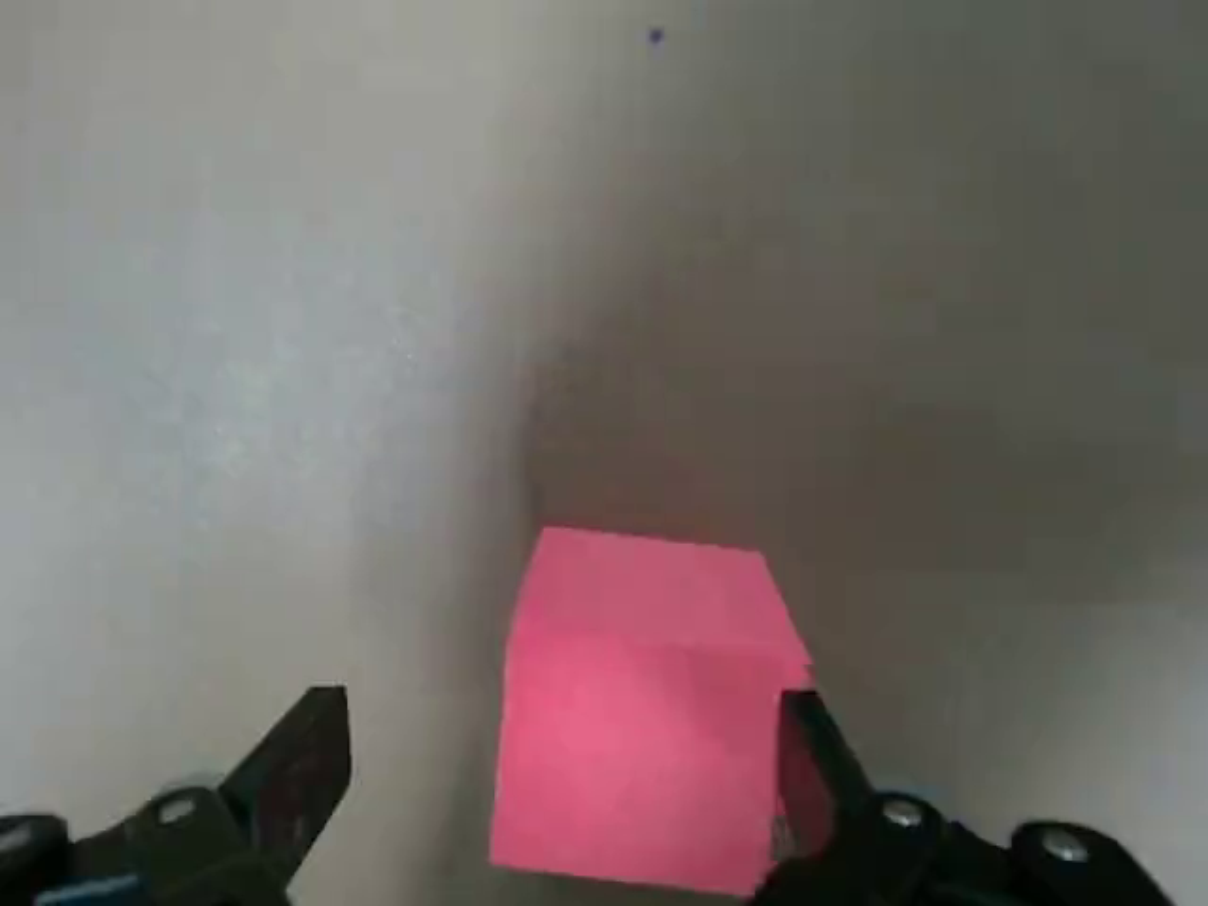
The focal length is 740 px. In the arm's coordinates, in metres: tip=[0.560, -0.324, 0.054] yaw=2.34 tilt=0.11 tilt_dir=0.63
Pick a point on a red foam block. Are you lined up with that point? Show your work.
Red foam block: at (646, 704)
Spot straight below the gripper: (568, 700)
Error right in the picture ≈ 0.016 m
Error up in the picture ≈ 0.004 m
Picture right, in the arm's axes = (cos(yaw), sin(yaw)) = (cos(2.34), sin(2.34)) = (-0.696, 0.718)
Picture up, in the arm's axes = (-sin(yaw), cos(yaw)) = (-0.718, -0.696)
Move = error right × picture right + error up × picture up = 0.016 × (-0.696, 0.718) + 0.004 × (-0.718, -0.696) = (-0.014, 0.009) m
New position = tip + move = (0.560, -0.324) + (-0.014, 0.009) = (0.546, -0.315) m
Distance to move = √((-0.014)² + 0.009²) = 0.017 m
Lined up (within 0.02 m)? 0.017 < 0.02, so yes
